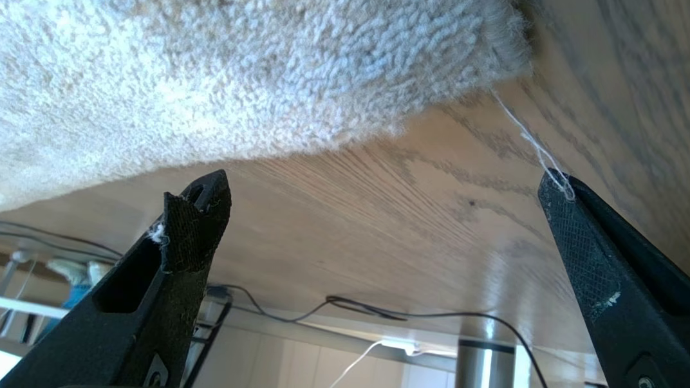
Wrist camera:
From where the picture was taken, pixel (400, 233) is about 40.2 centimetres away.
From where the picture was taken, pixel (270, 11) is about 14.8 centimetres away.
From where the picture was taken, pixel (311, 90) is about 17.9 centimetres away.
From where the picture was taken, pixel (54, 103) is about 24.8 centimetres away.
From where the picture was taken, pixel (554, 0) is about 13.9 centimetres away.
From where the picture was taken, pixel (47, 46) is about 19.3 centimetres away.
